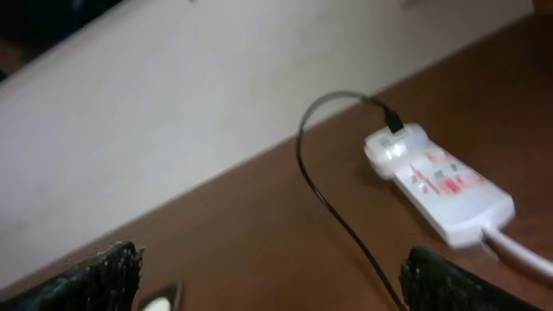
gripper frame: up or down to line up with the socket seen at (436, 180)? down
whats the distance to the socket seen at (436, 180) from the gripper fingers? 263 mm
